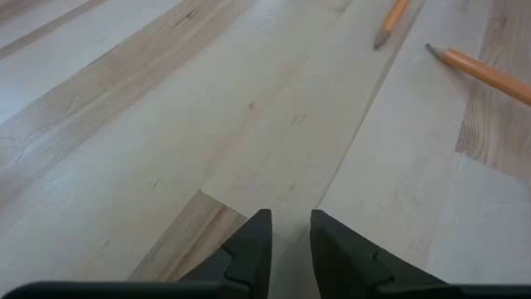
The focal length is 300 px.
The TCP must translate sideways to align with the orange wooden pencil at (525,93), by 4.6 in to the right.
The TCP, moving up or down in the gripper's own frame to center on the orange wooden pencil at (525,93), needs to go 1.5 in up.
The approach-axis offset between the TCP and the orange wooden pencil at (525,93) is 2.1 in.
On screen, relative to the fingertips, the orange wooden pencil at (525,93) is higher.
